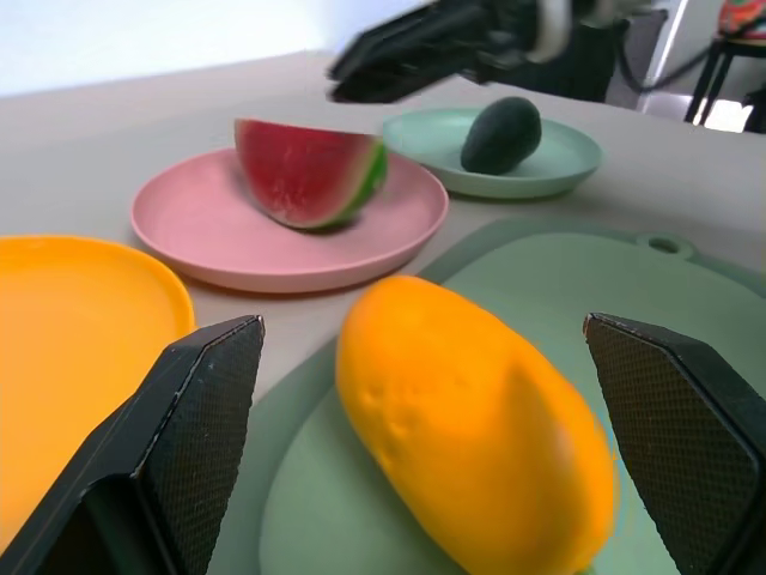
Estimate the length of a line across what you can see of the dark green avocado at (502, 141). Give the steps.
True size ≈ 5.2 cm
Endpoints: (478, 113), (520, 162)
Size in pixels = sqrt((520 - 478)^2 + (162 - 113)^2) = 65 px
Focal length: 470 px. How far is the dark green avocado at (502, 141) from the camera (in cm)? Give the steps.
Distance from the camera = focal length * true size / size in pixels = 470 * 5.2 / 65 = 37.6 cm
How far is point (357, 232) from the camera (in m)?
0.296
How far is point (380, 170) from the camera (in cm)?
28.2
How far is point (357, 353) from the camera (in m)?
0.142
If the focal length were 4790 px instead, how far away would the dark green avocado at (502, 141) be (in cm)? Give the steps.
Distance from the camera = focal length * true size / size in pixels = 4790 * 5.2 / 65 = 383.2 cm
